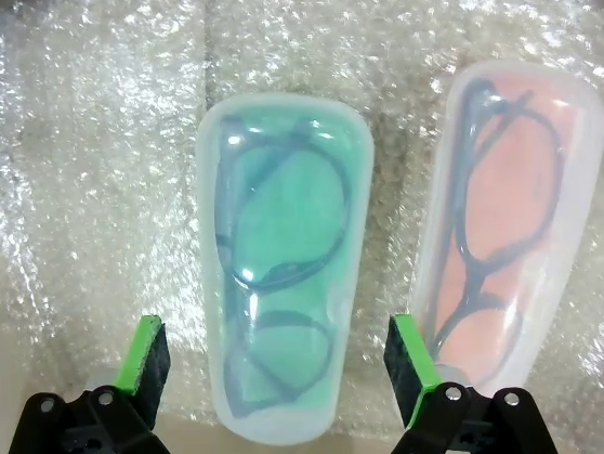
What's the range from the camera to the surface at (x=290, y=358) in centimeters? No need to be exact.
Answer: 16 cm
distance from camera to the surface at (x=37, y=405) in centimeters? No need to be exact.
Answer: 8 cm
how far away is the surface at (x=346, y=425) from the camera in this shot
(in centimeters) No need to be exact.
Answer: 20 cm
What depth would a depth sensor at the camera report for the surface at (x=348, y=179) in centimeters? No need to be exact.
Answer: 14 cm
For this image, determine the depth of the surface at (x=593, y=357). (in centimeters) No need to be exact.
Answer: 16 cm
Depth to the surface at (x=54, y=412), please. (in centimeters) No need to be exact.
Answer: 8 cm
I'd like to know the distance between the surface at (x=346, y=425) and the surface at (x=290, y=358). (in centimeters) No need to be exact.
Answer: 7 cm
